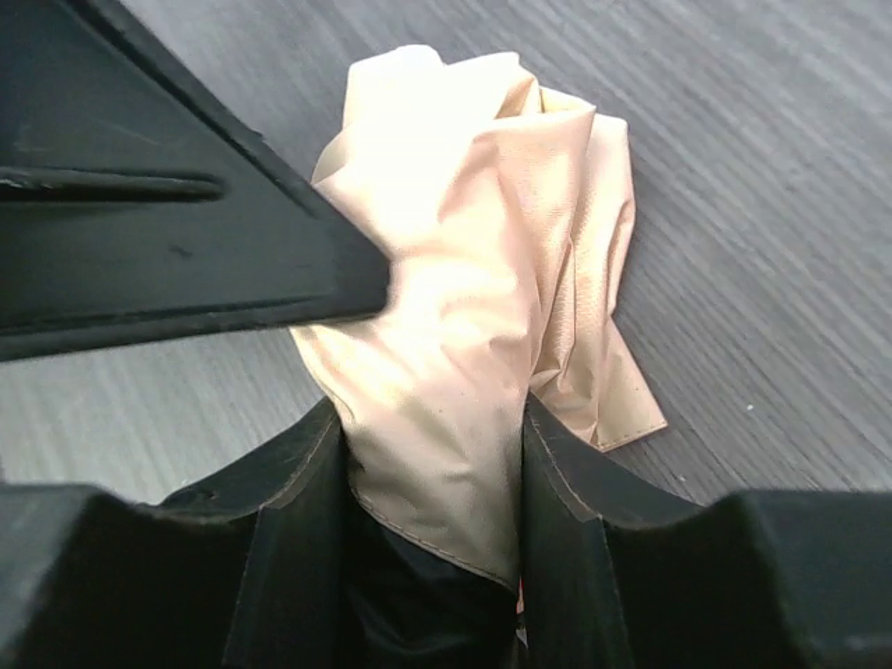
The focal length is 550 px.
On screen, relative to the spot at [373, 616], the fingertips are higher.
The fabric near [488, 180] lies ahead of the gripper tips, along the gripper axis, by 0.7 in.
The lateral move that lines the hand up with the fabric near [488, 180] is 0.4 in to the right.
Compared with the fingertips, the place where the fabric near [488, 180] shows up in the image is higher.
